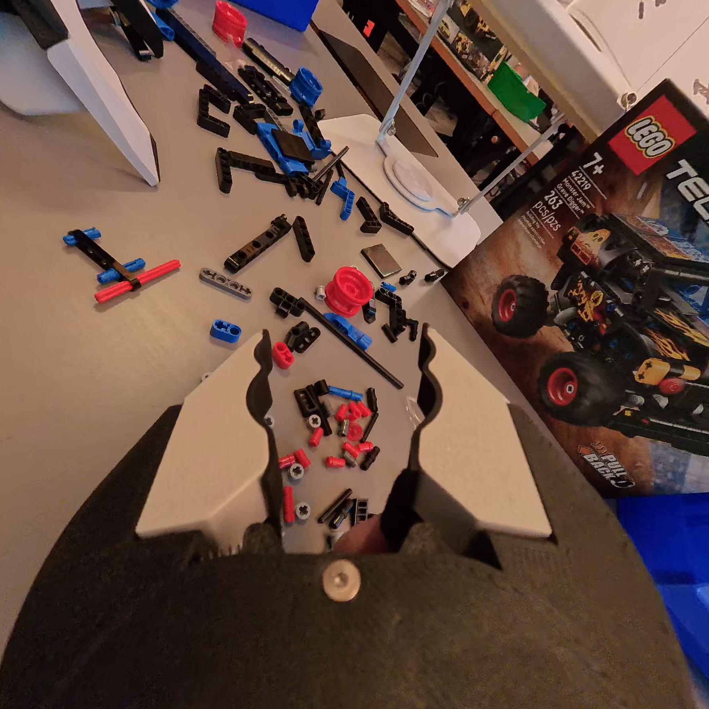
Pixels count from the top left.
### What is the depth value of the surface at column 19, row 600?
9.4 cm

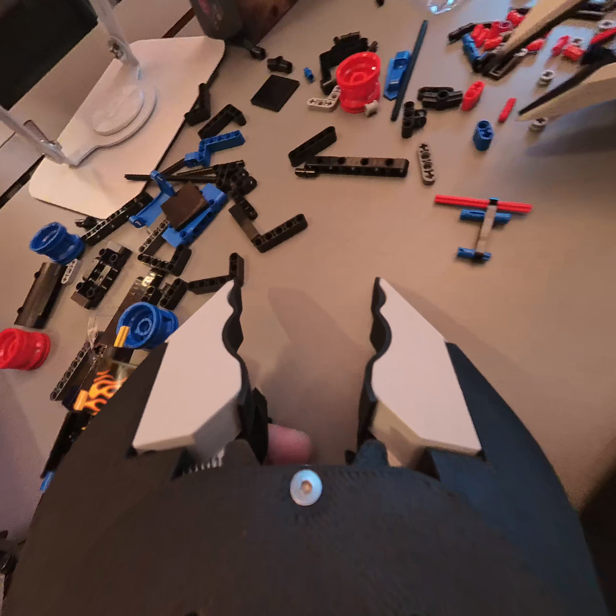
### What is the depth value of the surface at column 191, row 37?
28.0 cm

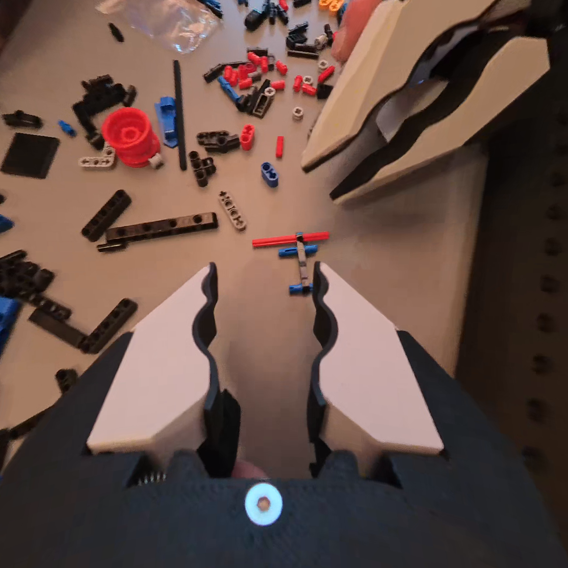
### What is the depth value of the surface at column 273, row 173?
19.7 cm

